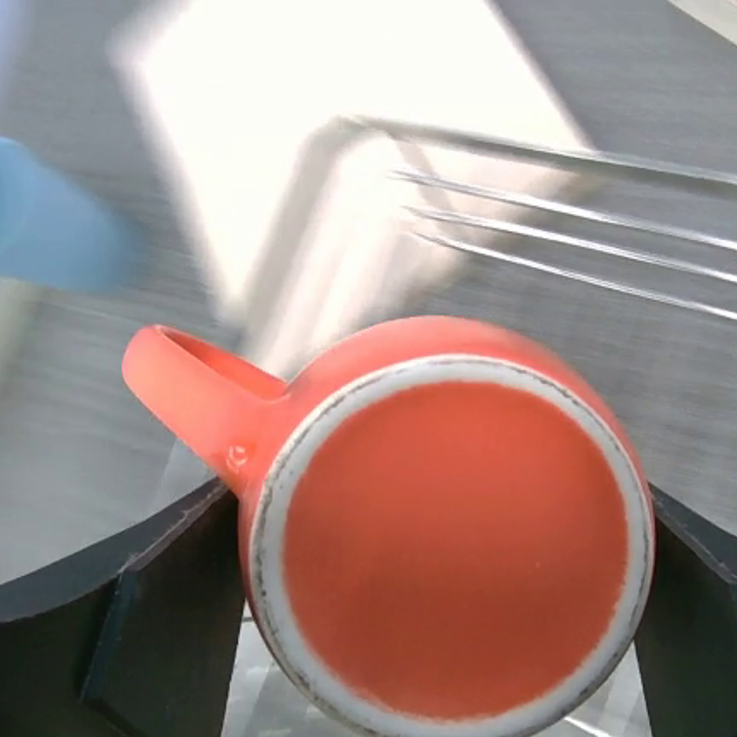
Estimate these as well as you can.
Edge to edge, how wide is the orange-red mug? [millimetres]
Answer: 57 mm.
